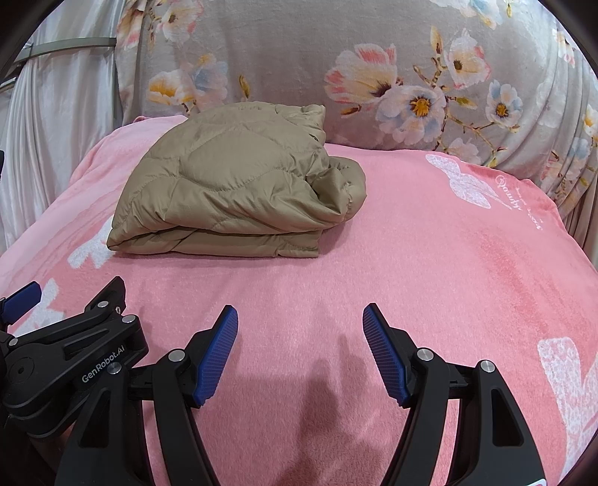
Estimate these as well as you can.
From where this photo was taken, how far away is the spot at pixel (x=361, y=363) (mm)? Roughly is fine.
roughly 138 mm

From where this photo was taken, how far away is the spot at pixel (x=181, y=280) (mm)? Roughly is fine.
roughly 188 mm

From where this photo was taken, how far away is the spot at pixel (x=396, y=315) (mm)? Roughly is fine.
roughly 170 mm

